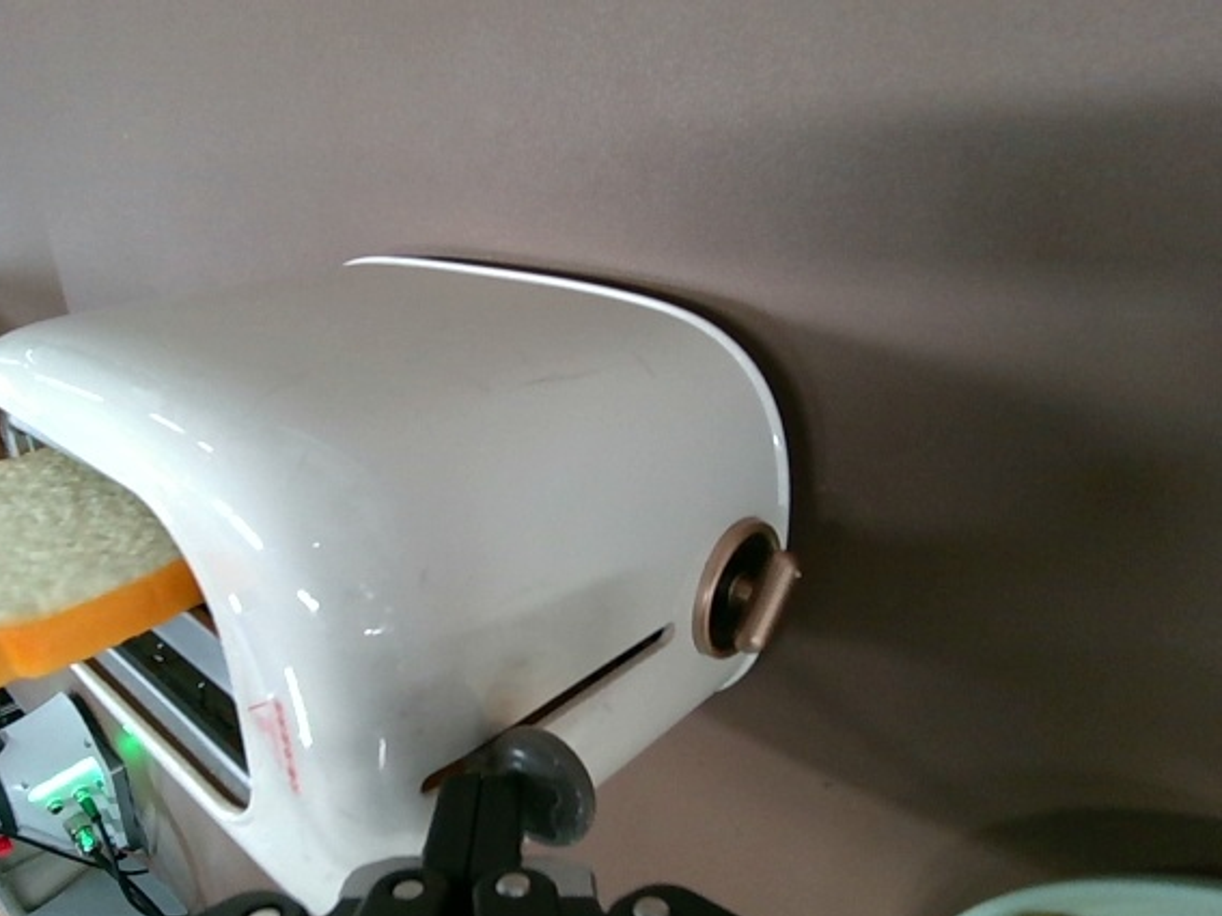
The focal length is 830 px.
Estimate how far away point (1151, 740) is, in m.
0.204
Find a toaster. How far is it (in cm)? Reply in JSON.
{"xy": [473, 501], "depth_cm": 16.2}
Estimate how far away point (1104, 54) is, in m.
0.169
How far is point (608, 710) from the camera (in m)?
0.197
